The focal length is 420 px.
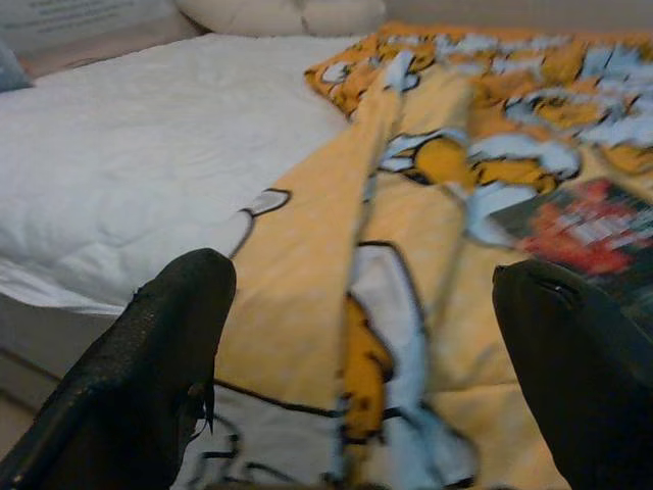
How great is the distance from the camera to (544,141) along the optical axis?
21.15 inches

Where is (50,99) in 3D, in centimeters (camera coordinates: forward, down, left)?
(91.4, -32.4, 61.6)

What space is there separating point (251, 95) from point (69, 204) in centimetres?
43.4

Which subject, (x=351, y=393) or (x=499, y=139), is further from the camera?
(x=499, y=139)

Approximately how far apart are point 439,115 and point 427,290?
0.27 m

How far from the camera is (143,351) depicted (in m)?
0.06

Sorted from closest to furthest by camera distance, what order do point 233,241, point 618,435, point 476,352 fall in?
point 618,435
point 476,352
point 233,241

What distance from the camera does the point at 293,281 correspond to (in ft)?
1.17

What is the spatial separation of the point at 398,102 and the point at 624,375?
51.2 centimetres

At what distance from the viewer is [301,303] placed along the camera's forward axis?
1.129ft

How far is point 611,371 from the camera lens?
0.205ft

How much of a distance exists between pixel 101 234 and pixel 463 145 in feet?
1.45

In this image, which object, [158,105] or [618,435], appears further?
[158,105]

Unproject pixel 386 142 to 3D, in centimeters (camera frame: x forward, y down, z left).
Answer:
(46.0, -11.4, -6.2)

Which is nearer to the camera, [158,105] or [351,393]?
[351,393]

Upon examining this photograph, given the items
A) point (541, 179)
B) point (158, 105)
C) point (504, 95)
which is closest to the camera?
point (541, 179)

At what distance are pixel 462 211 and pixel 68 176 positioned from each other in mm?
546

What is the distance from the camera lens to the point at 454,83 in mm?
561

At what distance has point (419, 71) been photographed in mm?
592

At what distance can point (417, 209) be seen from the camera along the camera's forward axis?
38.5 cm

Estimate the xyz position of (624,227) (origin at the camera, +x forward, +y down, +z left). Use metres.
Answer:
(0.375, -0.017, -0.267)

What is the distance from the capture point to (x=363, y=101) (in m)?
0.57

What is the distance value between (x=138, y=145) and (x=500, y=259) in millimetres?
575
